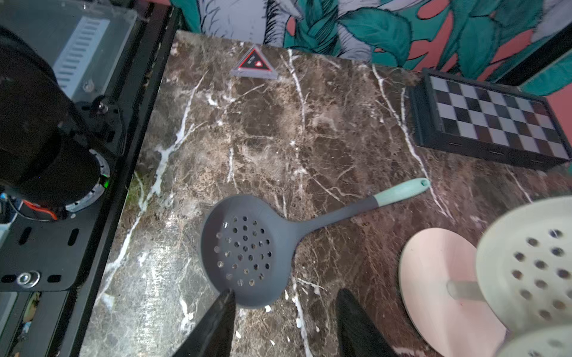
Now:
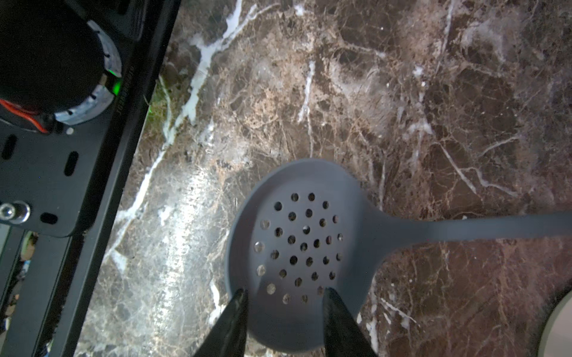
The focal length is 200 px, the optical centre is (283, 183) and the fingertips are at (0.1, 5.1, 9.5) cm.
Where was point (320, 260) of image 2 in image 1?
[257, 256]
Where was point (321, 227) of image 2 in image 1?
[254, 236]
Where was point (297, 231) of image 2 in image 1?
[240, 240]
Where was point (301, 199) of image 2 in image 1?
[239, 220]
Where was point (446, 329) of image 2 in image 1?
[343, 287]
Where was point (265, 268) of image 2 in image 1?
[223, 263]
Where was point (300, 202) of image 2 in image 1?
[238, 222]
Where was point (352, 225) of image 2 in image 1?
[273, 233]
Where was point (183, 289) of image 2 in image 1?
[159, 309]
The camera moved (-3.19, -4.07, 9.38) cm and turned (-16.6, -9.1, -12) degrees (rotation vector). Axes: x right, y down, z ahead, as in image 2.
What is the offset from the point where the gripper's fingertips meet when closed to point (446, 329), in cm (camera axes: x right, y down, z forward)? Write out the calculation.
Match in image 1: (343, 287)
Lens distortion: small
Corrected for the turn = (343, 287) rotated by (16.6, 9.1, 12) degrees = (354, 237)
Disparity in x = 354 − 446 = -92 px
Pixels from centre = 354 − 283 = 71 px
Depth = (focal length × move right − pixels from centre × move ahead) ÷ disparity = (200 × (-3.19) − 71 × 9.38) ÷ (-92) = (-638 − 665.98) ÷ (-92) = -1303.98 ÷ (-92) = 14.2 cm
Right of the camera ≈ 11.7 cm
Down from the camera ≈ 9.7 cm
Offset = (right, down, depth) − fingertips = (11.7, 9.7, 14.2) − (0.1, 5.1, 9.5) = (11.6, 4.6, 4.7) cm
Is that point where the fingertips would close? no
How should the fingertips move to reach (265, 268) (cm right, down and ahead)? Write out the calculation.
Match in image 1: (223, 263)
Lens distortion: small
Corrected for the turn = (223, 263) rotated by (16.6, 9.1, 12) degrees = (251, 190)
Disparity in y = 190 − 268 = -78 px
Pixels from centre = 190 − 183 = 7 px
Depth = (focal length × move down − pixels from centre × move ahead) ÷ disparity = (200 × (-4.07) − 7 × 9.38) ÷ (-78) = (-814 − 65.66) ÷ (-78) = -879.66 ÷ (-78) = 11.3 cm
Right of the camera ≈ -1.0 cm
Down from the camera ≈ 4.5 cm
Offset = (right, down, depth) − fingertips = (-1.0, 4.5, 11.3) − (0.1, 5.1, 9.5) = (-1.1, -0.6, 1.8) cm
Is that point where the fingertips would close? no
